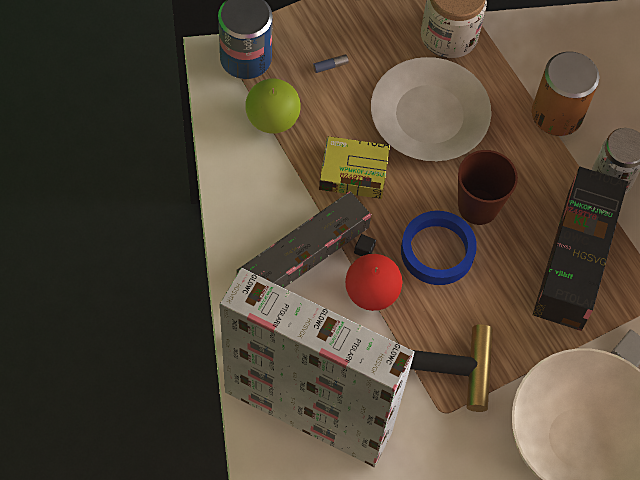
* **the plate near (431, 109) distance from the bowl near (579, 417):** 0.48 m
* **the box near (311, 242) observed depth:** 1.83 m
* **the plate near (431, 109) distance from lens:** 1.97 m
